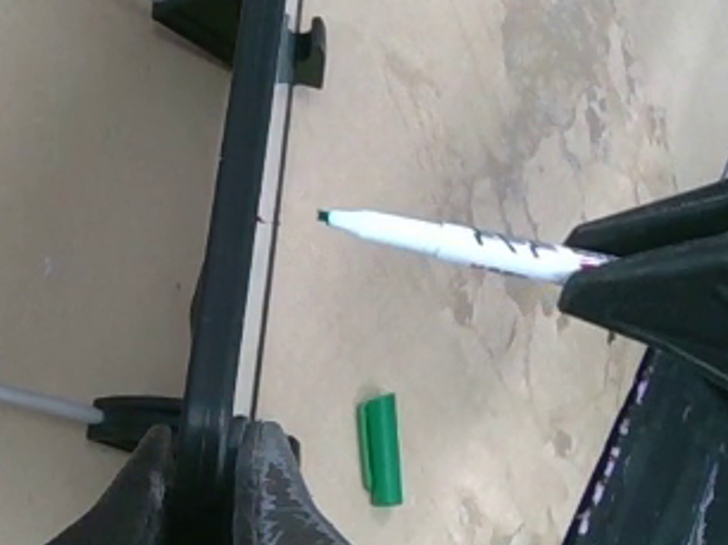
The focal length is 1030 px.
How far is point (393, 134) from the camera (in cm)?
44.5
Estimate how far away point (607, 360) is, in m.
0.499
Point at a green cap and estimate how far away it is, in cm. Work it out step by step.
Pixel: (381, 408)
Endpoints: (376, 399), (383, 506)
Span in the image = √((383 - 376)² + (506 - 399)²) = 107 px
Actual span ≈ 4.0 cm
Depth = focal length × actual span / span in the image = 1030 × 4.0 / 107 = 38.5 cm
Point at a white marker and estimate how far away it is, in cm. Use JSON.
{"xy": [450, 241], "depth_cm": 26.3}
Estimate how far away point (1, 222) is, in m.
0.317
